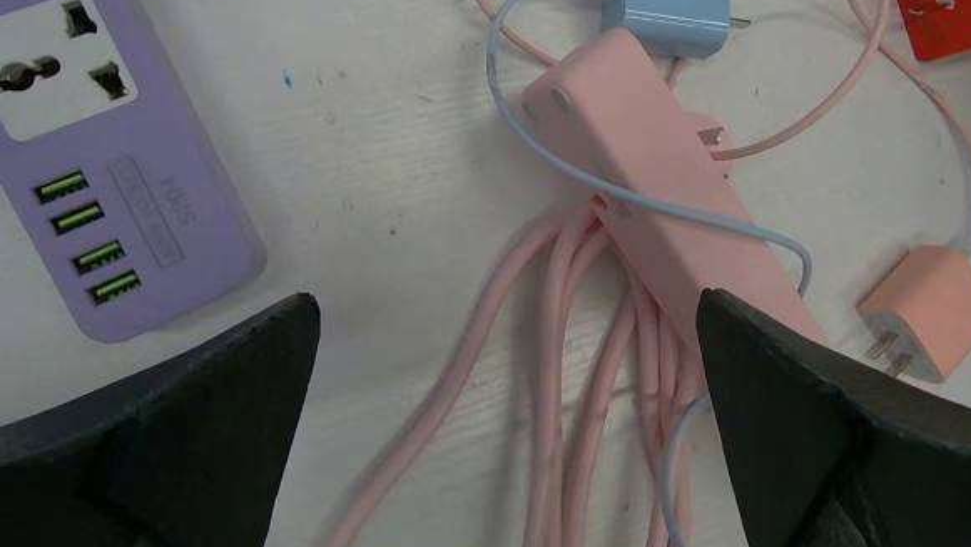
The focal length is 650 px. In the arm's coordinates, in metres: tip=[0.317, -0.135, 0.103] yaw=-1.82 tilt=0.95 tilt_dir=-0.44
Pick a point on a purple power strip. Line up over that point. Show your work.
Purple power strip: pixel (131, 178)
Going straight down, the gripper lands at: (453, 280)
Error right in the picture ~ -0.096 m
Error up in the picture ~ 0.031 m
Picture right, in the arm's axes = (cos(yaw), sin(yaw)) = (cos(-1.82), sin(-1.82)) = (-0.247, -0.969)
Picture up, in the arm's axes = (-sin(yaw), cos(yaw)) = (0.969, -0.247)
Move = error right * picture right + error up * picture up = -0.096 * (-0.247, -0.969) + 0.031 * (0.969, -0.247) = (0.054, 0.085) m
Goal = tip + move = (0.317, -0.135) + (0.054, 0.085) = (0.371, -0.050) m
Length of the move = sqrt(0.054**2 + 0.085**2) = 0.101 m
Already lined up (within 0.02 m)? 0.101 >= 0.02, so no
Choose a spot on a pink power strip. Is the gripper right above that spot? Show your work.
Pink power strip: pixel (604, 107)
Going straight down, the gripper lands at: (453, 280)
Error right in the picture ~ 0.032 m
Error up in the picture ~ 0.050 m
Picture right, in the arm's axes = (cos(yaw), sin(yaw)) = (cos(-1.82), sin(-1.82)) = (-0.247, -0.969)
Picture up, in the arm's axes = (-sin(yaw), cos(yaw)) = (0.969, -0.247)
Move = error right * picture right + error up * picture up = 0.032 * (-0.247, -0.969) + 0.050 * (0.969, -0.247) = (0.041, -0.043) m
Goal = tip + move = (0.317, -0.135) + (0.041, -0.043) = (0.358, -0.178) m
Length of the move = sqrt(0.041**2 + (-0.043)**2) = 0.059 m
Lined up (within 0.02 m)? 0.059 >= 0.02, so no
